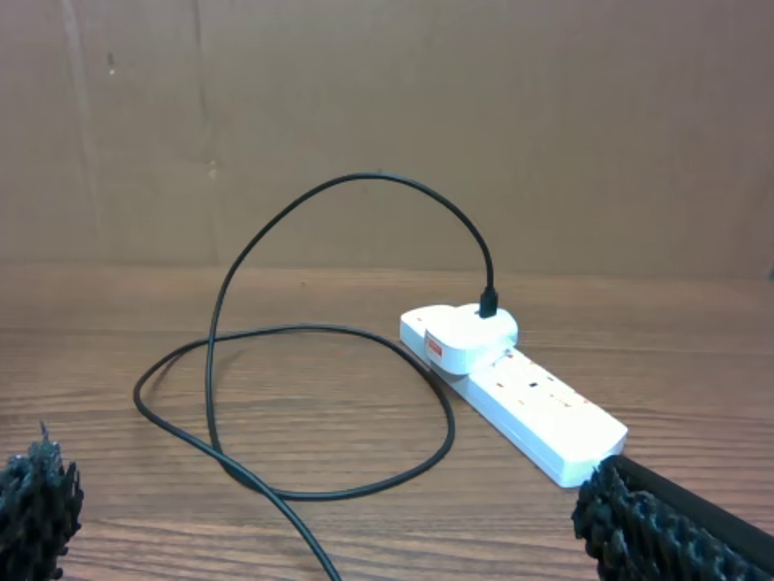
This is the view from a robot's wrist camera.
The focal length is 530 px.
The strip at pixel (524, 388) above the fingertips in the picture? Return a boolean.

true

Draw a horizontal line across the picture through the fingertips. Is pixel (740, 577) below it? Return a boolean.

true

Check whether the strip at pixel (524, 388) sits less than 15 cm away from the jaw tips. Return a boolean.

false

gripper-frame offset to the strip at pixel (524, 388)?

right 12.9 cm, down 14.9 cm, forward 24.0 cm

